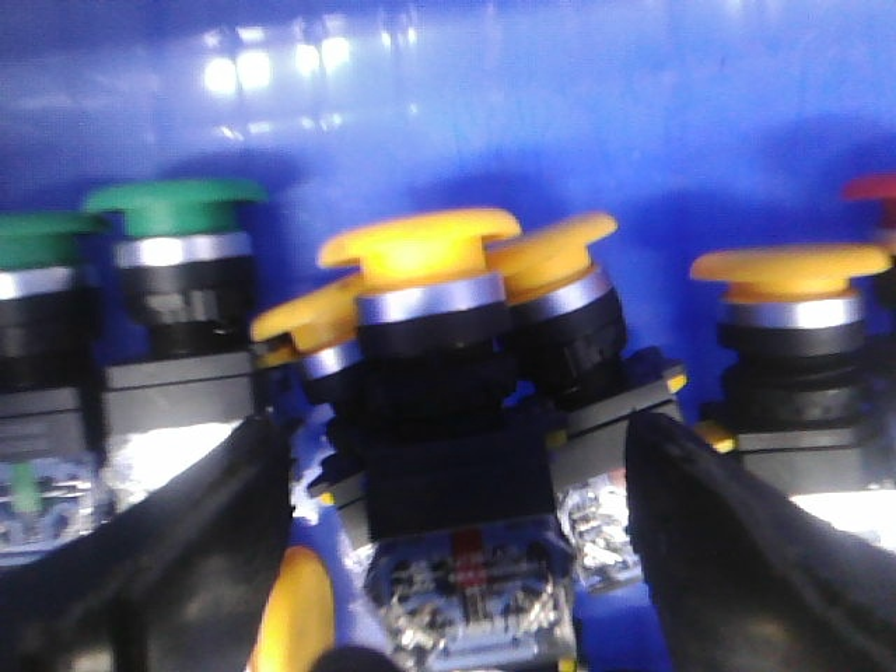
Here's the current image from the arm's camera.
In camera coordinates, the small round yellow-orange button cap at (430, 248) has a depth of 120mm.
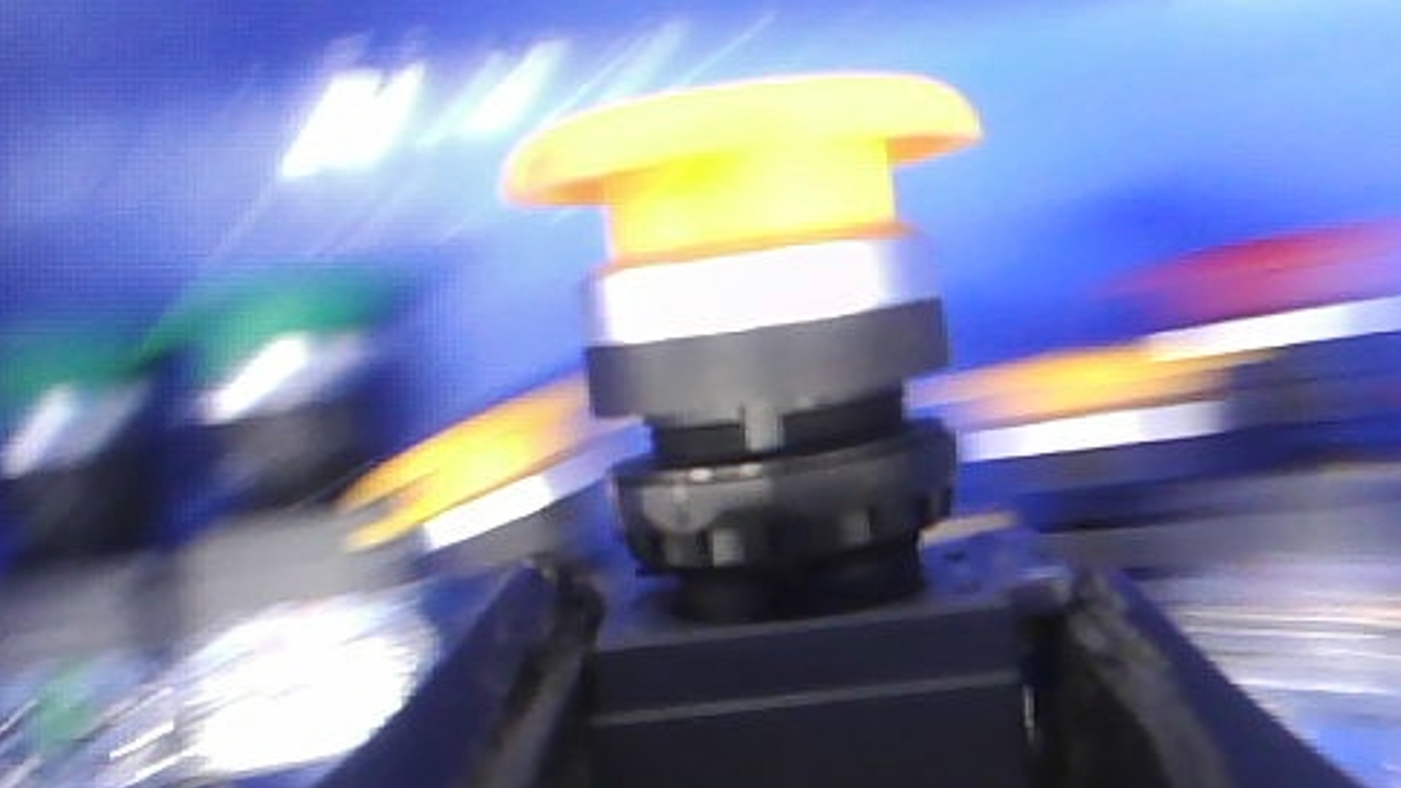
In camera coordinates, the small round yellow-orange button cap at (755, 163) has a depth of 105mm.
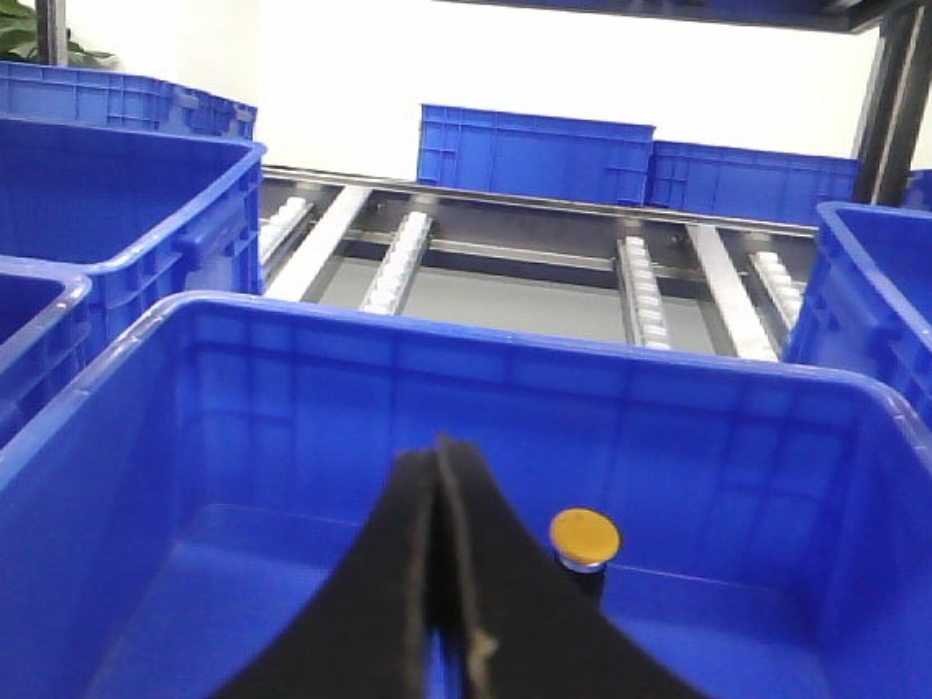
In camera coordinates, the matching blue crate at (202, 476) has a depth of 533mm.
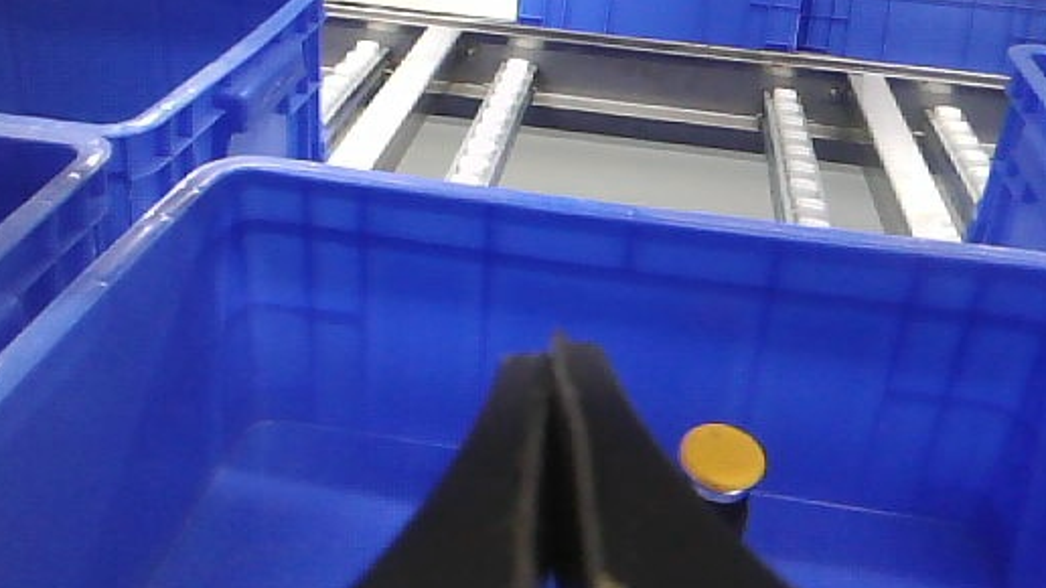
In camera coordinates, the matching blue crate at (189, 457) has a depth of 481mm.
